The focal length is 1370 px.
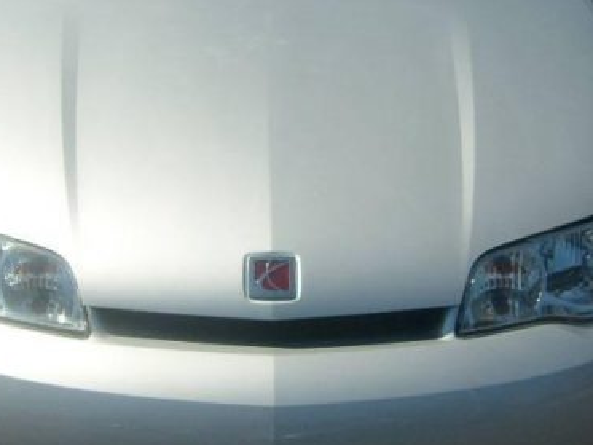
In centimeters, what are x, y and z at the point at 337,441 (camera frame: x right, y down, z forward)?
(7, 39, 244)

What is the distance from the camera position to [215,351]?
8.18 ft

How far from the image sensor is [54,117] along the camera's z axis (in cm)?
291

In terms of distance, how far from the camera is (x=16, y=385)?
2.48m

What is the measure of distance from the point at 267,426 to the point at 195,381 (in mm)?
151

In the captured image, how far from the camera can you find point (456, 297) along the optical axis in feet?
8.39

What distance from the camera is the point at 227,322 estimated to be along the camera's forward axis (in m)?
2.51

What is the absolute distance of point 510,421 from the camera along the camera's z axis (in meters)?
2.50

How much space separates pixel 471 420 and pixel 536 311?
0.28m

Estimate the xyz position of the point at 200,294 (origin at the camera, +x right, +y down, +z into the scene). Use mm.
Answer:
(-177, 132, 2508)

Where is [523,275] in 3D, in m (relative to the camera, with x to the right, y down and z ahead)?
(0.43, 0.10, 2.64)

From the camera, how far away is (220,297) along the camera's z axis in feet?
8.21

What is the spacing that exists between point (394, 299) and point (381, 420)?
228 millimetres

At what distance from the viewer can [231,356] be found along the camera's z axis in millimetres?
2482

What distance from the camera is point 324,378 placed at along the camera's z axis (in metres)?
2.46
